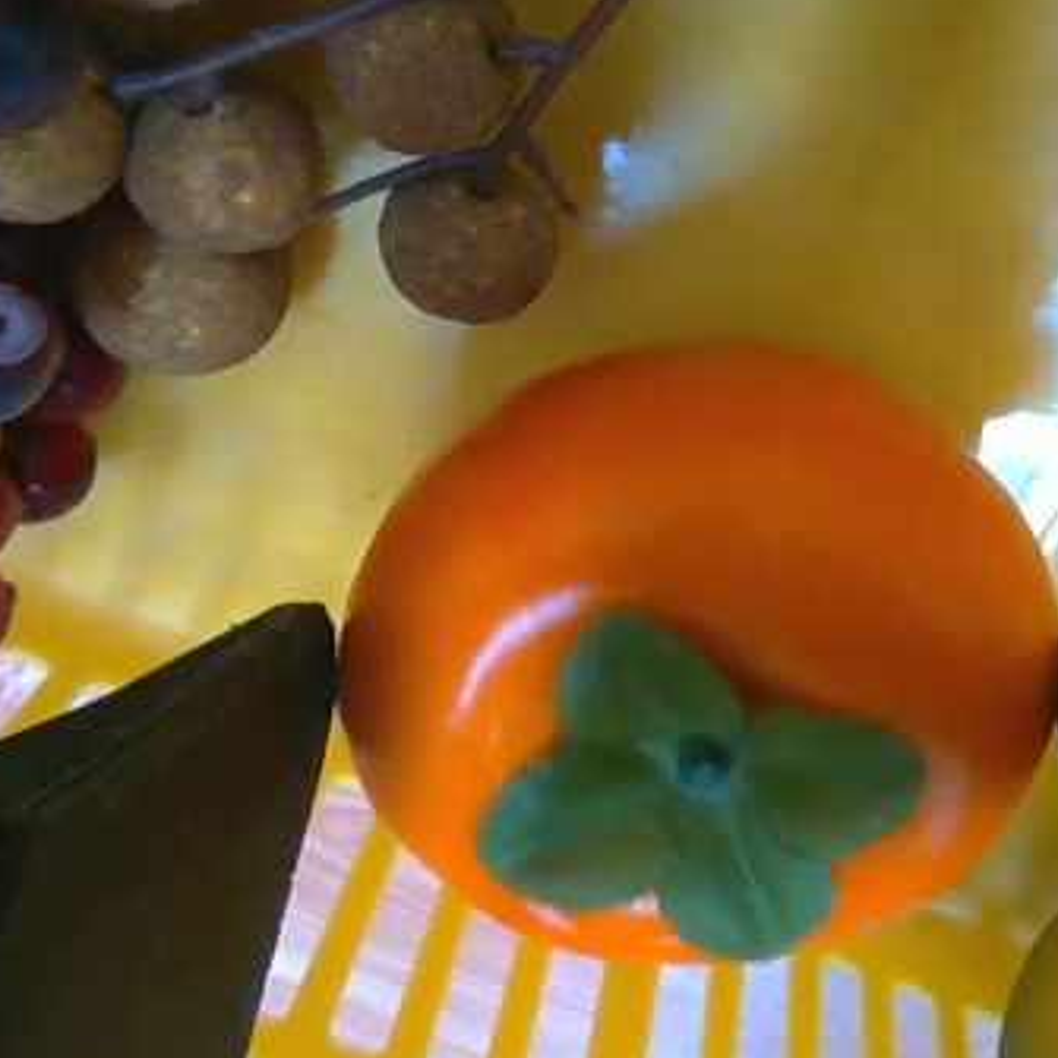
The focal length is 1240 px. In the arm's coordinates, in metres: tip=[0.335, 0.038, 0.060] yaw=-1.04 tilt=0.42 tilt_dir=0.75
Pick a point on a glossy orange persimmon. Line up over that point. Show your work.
Glossy orange persimmon: at (737, 494)
Where the gripper would land: (692, 644)
Error right in the picture: about 0.006 m
Error up in the picture: about 0.026 m
Picture right, in the arm's axes = (cos(yaw), sin(yaw)) = (cos(-1.04), sin(-1.04)) = (0.506, -0.862)
Picture up, in the arm's axes = (-sin(yaw), cos(yaw)) = (0.862, 0.506)
Move = error right * picture right + error up * picture up = 0.006 * (0.506, -0.862) + 0.026 * (0.862, 0.506) = (0.025, 0.008) m
Goal = tip + move = (0.335, 0.038) + (0.025, 0.008) = (0.360, 0.046) m
Length of the move = sqrt(0.025^2 + 0.008^2) = 0.026 m
Lined up before moving (within 0.02 m)? 0.026 >= 0.02, so no
